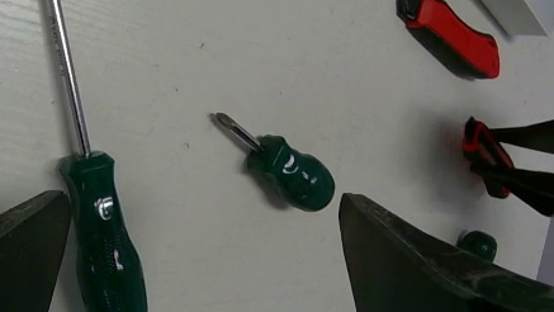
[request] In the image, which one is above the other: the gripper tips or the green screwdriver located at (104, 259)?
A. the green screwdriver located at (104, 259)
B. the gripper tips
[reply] B
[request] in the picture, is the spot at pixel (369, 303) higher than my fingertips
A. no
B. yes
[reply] A
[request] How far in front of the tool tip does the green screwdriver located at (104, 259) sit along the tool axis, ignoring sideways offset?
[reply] 23 millimeters
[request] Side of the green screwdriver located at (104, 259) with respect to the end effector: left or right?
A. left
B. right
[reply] A
